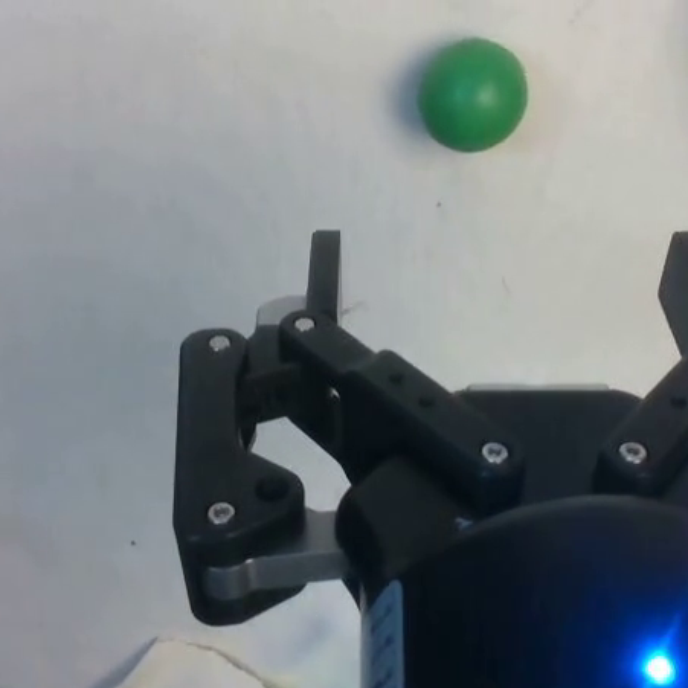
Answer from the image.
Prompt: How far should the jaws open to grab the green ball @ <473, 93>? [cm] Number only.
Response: 4.4

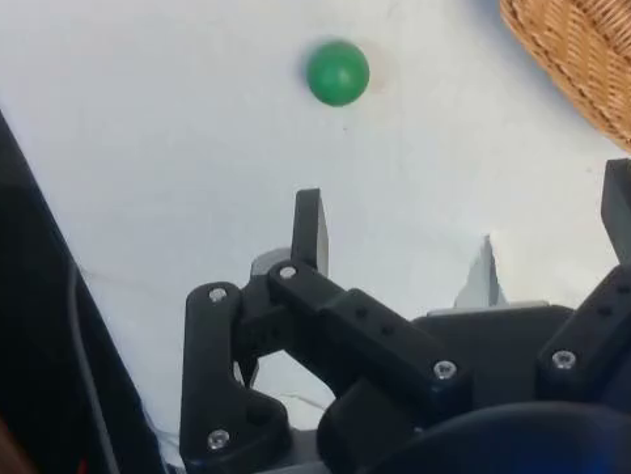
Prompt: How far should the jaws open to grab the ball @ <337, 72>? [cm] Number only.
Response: 4.4

